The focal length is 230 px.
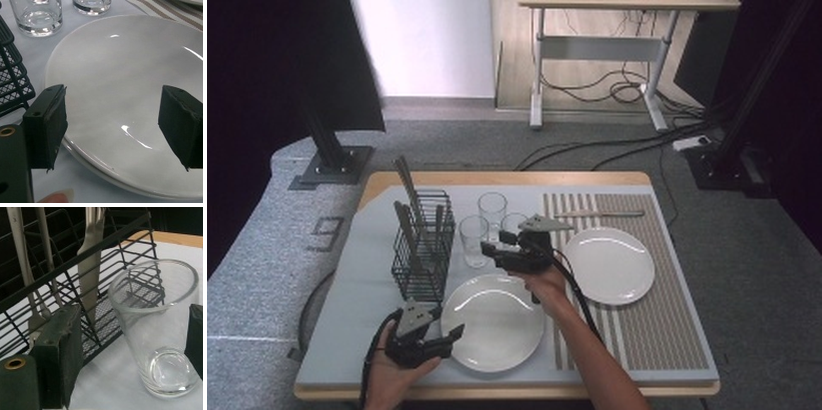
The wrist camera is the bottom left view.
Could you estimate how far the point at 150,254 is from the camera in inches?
16.51

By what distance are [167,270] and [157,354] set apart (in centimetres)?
6.5

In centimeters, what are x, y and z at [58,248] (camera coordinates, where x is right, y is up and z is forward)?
(-21.9, 30.9, 119.0)

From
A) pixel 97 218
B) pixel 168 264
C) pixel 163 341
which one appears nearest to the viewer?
pixel 163 341

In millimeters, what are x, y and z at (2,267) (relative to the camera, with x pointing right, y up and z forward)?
(-98, 41, 233)

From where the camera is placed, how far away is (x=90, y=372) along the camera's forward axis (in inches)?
10.04

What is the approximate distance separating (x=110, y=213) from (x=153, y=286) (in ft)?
0.423

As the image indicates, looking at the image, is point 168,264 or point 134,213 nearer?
point 168,264

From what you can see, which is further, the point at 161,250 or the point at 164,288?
the point at 161,250

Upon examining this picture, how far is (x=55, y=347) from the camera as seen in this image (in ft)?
0.235

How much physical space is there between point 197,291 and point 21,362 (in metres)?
0.114

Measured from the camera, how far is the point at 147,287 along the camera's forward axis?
183 mm

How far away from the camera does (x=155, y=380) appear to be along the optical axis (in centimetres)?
19.0

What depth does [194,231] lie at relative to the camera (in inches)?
53.01

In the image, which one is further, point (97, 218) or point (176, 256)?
point (176, 256)

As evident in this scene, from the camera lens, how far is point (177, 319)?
0.140m

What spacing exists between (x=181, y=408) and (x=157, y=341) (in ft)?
0.272

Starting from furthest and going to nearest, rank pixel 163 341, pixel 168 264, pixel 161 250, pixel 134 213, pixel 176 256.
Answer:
pixel 161 250
pixel 176 256
pixel 134 213
pixel 168 264
pixel 163 341

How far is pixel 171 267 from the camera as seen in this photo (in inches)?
6.76

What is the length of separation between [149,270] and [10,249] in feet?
3.374

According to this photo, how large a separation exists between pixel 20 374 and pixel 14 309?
39.3 cm

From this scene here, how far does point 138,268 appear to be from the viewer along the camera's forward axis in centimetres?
18.0

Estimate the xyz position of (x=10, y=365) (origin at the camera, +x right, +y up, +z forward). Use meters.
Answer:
(-0.026, -0.017, 0.068)
